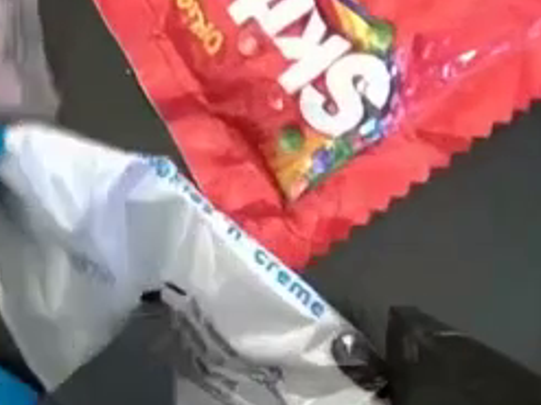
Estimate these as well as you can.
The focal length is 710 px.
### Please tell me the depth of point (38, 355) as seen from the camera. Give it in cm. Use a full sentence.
The estimated depth of point (38, 355) from the camera is 9.5 centimeters.

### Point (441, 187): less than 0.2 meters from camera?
yes

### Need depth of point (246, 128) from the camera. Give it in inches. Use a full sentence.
The distance between the lens and point (246, 128) is 4.2 inches.

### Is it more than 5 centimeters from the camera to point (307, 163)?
yes

